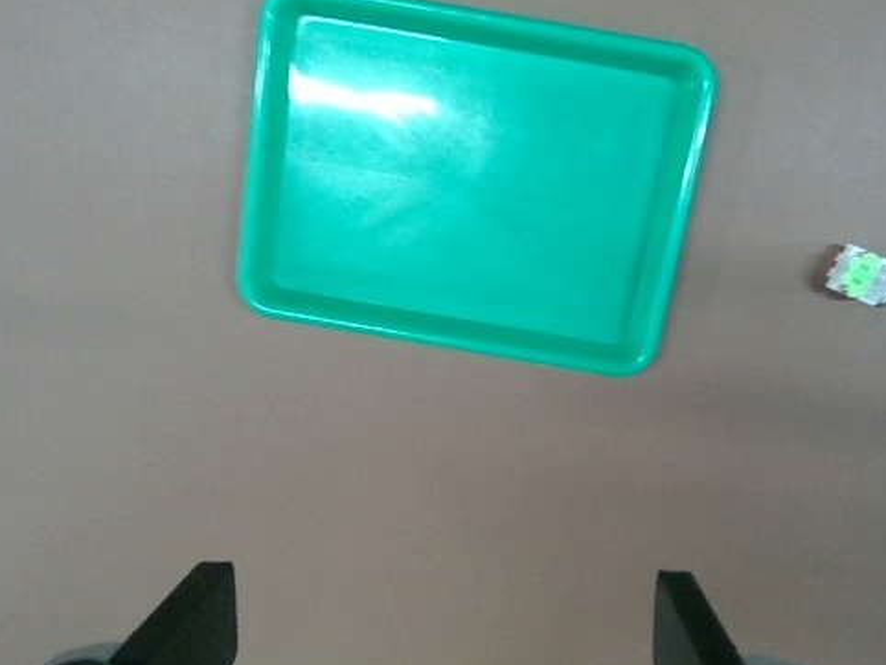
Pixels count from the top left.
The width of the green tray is 338 mm.
